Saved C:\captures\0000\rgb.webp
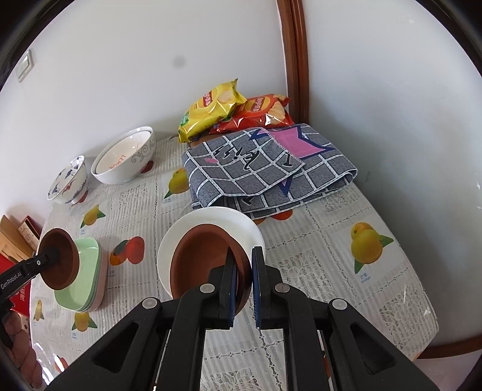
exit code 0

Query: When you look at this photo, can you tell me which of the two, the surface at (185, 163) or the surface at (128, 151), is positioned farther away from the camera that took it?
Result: The surface at (128, 151)
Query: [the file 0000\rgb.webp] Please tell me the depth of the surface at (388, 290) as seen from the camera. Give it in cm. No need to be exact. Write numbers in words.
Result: Seventeen centimetres
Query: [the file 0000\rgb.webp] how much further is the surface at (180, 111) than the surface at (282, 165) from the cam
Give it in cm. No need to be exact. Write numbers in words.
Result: Eighteen centimetres
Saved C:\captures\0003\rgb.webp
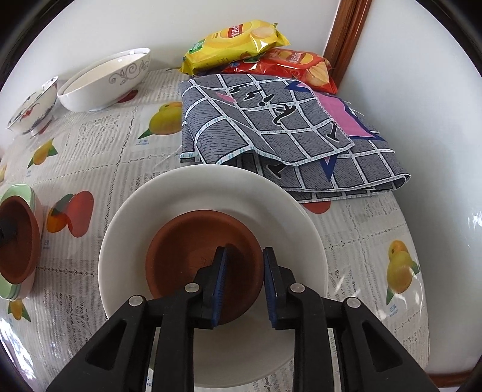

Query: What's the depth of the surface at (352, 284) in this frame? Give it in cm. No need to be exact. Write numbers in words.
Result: Fourteen centimetres
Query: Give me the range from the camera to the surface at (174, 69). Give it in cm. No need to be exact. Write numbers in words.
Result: Thirty centimetres
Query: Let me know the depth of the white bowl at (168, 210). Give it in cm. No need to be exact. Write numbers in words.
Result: Eleven centimetres
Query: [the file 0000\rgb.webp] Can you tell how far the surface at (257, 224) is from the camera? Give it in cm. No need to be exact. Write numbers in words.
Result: Twenty-seven centimetres
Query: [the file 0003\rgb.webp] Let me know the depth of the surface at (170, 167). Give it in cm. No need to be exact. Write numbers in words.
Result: Seventeen centimetres
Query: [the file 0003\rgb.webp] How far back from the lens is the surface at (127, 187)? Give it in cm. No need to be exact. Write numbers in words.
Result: Sixteen centimetres
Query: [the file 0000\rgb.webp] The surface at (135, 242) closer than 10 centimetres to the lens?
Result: No
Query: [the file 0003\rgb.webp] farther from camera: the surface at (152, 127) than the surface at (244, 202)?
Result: Yes
